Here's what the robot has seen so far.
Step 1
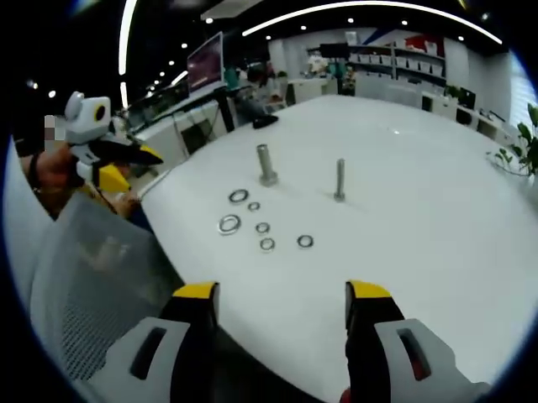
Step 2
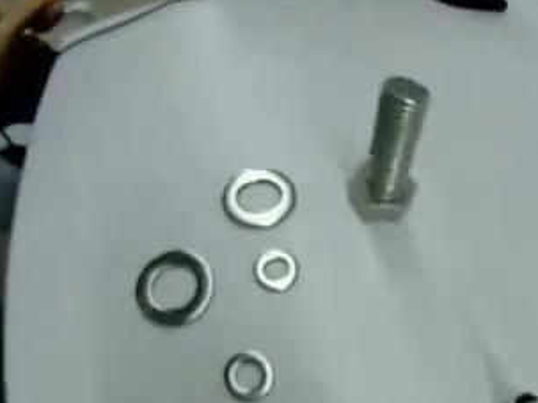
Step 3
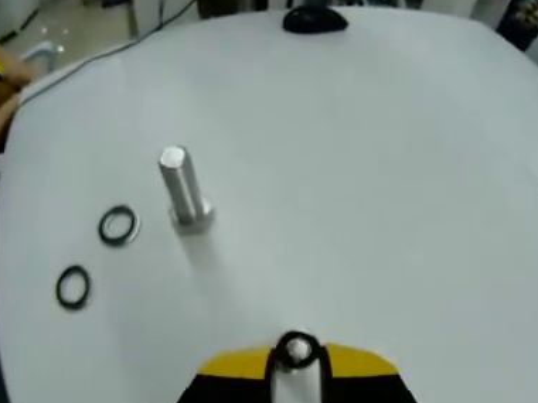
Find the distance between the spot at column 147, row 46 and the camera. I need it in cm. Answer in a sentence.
The distance between the camera and the spot at column 147, row 46 comes out to 37.5 centimetres.

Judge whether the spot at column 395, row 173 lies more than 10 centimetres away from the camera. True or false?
true

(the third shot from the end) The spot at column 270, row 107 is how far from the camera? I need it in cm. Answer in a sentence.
The camera depth at the spot at column 270, row 107 is 191.1 centimetres.

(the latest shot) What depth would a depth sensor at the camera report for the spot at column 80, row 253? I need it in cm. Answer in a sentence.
From the lens, the spot at column 80, row 253 is about 19.6 centimetres away.

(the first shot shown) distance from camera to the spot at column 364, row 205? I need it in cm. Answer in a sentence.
The spot at column 364, row 205 lies at roughly 22.2 centimetres from the camera.

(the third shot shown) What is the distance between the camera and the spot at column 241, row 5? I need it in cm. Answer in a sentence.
From the look of it, the spot at column 241, row 5 is 185.1 centimetres from the camera.

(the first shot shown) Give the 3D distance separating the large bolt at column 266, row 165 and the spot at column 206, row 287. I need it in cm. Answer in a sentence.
The vector from the large bolt at column 266, row 165 to the spot at column 206, row 287 has a length of 21.7 centimetres.

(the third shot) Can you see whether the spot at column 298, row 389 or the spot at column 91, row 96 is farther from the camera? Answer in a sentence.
As for the spot at column 298, row 389 and the spot at column 91, row 96, the farther away is the spot at column 91, row 96.

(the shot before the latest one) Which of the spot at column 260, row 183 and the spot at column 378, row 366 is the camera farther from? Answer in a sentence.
Of the spot at column 260, row 183 and the spot at column 378, row 366, the one with the larger depth is the spot at column 260, row 183.

